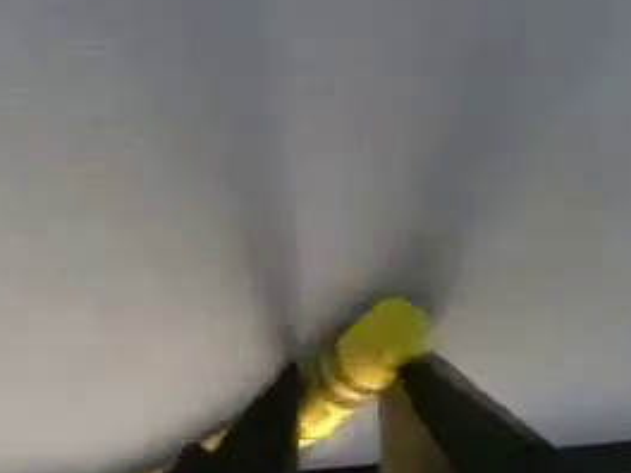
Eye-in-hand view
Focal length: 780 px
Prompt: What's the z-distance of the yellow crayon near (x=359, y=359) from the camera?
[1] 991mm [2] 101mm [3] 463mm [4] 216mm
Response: [2]

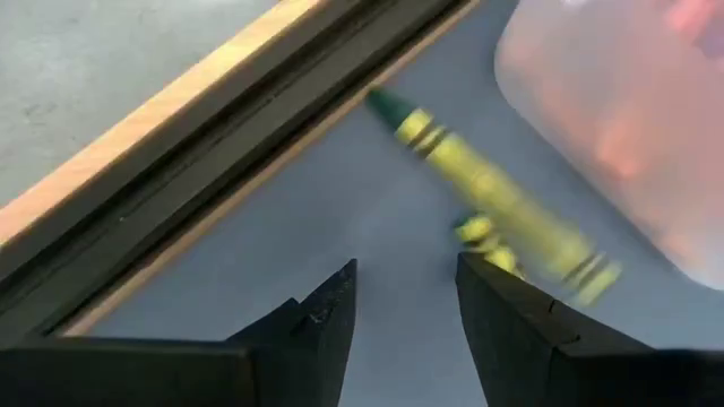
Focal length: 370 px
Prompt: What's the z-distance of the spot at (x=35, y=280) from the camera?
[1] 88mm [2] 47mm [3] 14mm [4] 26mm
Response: [1]

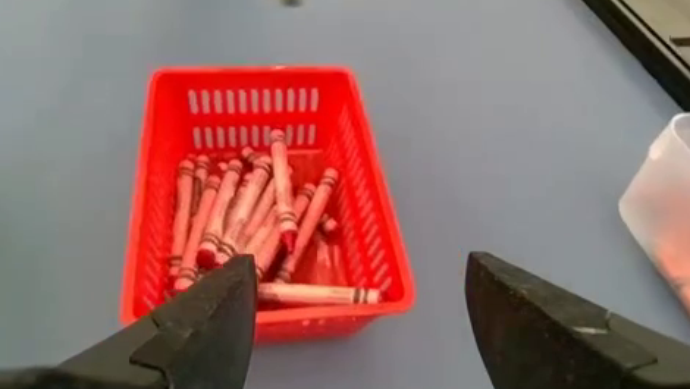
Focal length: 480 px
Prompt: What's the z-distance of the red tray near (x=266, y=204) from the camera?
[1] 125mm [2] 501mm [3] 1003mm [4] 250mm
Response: [4]

